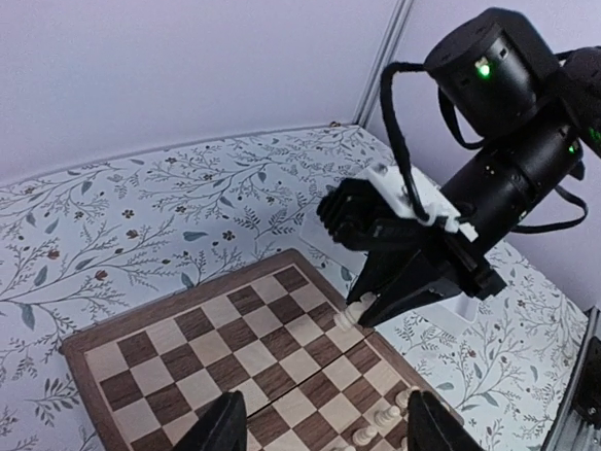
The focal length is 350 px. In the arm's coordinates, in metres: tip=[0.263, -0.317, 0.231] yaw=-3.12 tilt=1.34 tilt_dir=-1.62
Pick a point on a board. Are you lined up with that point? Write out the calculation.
Board: at (226, 350)
Going straight down, the gripper lands: below the image
Offset right in the image ~ -0.035 m
Offset up in the image ~ 0.124 m
Image right, in the arm's axes = (cos(yaw), sin(yaw)) = (cos(-3.12), sin(-3.12)) = (-1.000, -0.022)
Image up, in the arm's axes = (-sin(yaw), cos(yaw)) = (0.022, -1.000)
Move = offset right * image right + offset up * image up = -0.035 * (-1.000, -0.022) + 0.124 * (0.022, -1.000) = (0.038, -0.123) m
New position = tip + move = (0.263, -0.317) + (0.038, -0.123) = (0.301, -0.440) m
Distance to move = sqrt(0.038**2 + (-0.123)**2) = 0.129 m
Lined up (within 0.02 m)? 0.129 >= 0.02, so no
